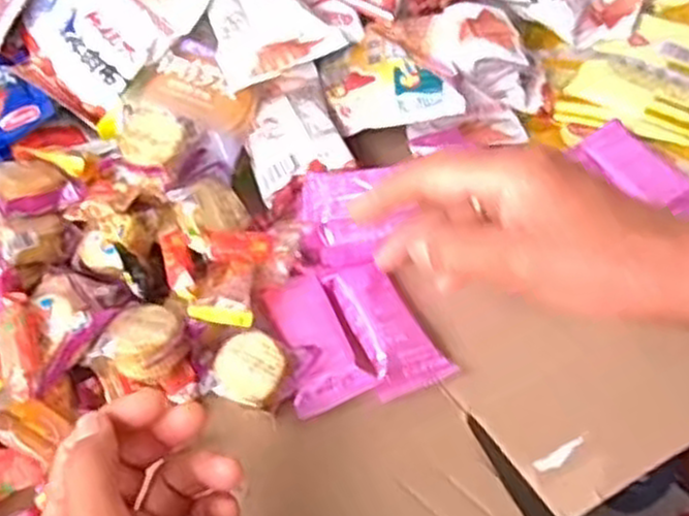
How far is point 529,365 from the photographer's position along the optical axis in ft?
1.55

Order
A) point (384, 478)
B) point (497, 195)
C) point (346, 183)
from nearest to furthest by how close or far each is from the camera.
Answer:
point (497, 195) < point (384, 478) < point (346, 183)

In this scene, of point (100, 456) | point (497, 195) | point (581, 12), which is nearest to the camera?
point (100, 456)

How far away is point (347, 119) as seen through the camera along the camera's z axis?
0.56 meters

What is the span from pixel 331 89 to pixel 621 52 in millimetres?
217

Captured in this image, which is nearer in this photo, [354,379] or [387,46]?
[354,379]

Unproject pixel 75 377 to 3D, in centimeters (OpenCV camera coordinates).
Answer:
(-14.7, 6.6, 44.0)

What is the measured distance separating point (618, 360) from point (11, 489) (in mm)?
326

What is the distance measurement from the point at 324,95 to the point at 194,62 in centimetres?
9.3

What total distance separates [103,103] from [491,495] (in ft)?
1.14

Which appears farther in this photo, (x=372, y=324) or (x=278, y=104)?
(x=278, y=104)

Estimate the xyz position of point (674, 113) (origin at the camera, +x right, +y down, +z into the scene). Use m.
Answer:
(0.218, -0.097, 0.570)

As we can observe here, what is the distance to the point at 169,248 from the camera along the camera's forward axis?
47.7 cm

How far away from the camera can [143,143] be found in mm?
492

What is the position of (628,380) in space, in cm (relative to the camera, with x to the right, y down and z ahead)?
(15.1, 6.5, 46.1)

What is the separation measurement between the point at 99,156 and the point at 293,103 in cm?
13.6

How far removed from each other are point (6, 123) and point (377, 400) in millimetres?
311

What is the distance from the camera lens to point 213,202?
49.1 cm

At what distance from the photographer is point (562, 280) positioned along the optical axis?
33.2 cm

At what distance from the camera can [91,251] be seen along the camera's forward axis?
489mm

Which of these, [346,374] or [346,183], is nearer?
[346,374]

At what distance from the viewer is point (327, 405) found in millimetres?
445

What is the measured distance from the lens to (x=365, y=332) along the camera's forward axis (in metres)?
0.47
